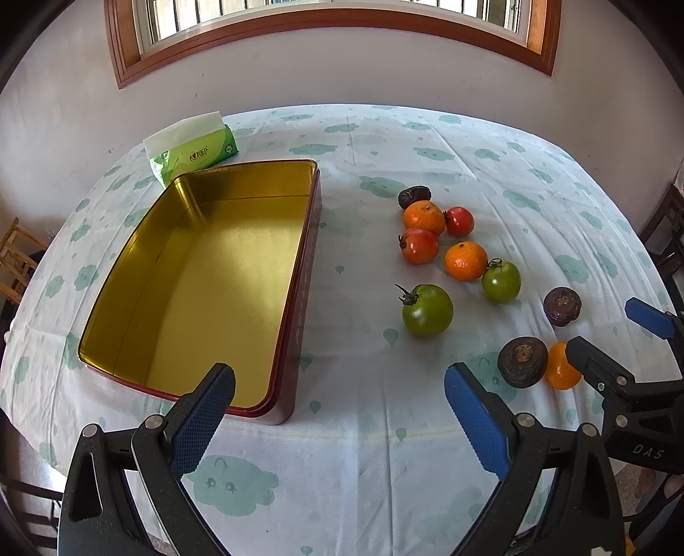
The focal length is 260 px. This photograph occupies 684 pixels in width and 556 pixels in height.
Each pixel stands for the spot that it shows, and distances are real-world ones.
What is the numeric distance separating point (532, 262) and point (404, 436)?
0.226m

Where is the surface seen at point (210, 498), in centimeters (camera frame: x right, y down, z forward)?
(-8.8, 14.0, 12.0)

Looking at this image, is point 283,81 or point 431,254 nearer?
point 431,254

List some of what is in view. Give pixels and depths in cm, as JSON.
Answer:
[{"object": "green tomato", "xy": [426, 309], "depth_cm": 16.9}, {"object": "empty gold-lined tin", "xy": [205, 282], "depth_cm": 22.0}]

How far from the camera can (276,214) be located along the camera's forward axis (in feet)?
0.881

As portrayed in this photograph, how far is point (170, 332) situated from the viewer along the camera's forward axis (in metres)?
0.190

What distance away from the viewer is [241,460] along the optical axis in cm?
13.8

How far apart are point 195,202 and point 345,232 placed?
0.197 meters

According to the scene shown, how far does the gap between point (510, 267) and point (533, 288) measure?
0.062 metres

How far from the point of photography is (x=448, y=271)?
21.0 centimetres

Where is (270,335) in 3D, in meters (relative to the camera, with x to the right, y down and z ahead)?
(-0.052, 0.034, 0.191)

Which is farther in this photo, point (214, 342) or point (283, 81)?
point (283, 81)

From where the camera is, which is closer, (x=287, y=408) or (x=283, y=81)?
(x=287, y=408)

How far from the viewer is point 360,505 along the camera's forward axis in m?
0.123

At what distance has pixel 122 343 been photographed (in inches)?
6.95

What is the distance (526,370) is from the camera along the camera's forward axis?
145 mm

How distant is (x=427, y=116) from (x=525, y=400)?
0.576 metres

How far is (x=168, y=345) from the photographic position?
0.184 metres
